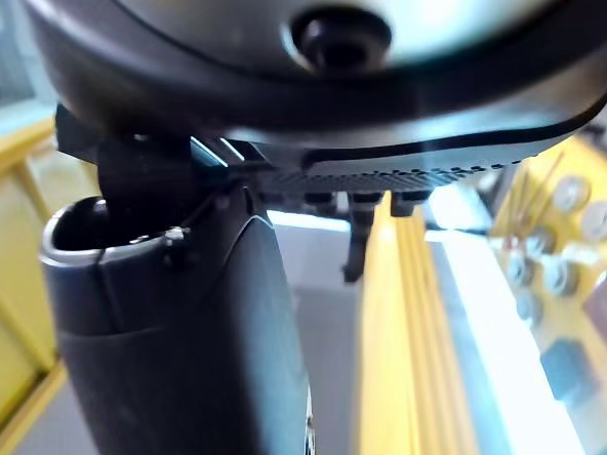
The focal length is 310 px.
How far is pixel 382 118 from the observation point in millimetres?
47

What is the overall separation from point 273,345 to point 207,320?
17mm

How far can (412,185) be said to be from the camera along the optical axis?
81mm

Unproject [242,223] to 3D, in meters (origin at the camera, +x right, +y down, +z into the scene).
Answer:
(-0.012, -0.001, 0.061)

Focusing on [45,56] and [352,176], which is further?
[352,176]

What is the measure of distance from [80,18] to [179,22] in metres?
0.012

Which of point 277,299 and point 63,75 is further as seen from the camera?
point 277,299

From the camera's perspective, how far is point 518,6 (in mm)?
39

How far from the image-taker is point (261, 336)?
6.0cm

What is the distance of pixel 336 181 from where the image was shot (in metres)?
0.073

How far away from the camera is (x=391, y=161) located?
62mm

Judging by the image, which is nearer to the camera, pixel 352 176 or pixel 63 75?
pixel 63 75

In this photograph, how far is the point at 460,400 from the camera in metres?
0.237

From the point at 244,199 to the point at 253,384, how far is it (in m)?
0.036

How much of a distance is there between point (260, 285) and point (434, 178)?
0.048 metres

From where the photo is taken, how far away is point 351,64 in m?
0.042

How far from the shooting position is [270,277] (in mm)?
65

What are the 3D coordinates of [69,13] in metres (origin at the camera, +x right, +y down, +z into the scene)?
(-0.029, -0.026, 0.039)

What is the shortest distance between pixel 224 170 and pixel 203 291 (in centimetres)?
2.5

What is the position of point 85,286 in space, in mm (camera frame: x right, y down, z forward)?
(-31, 9, 45)
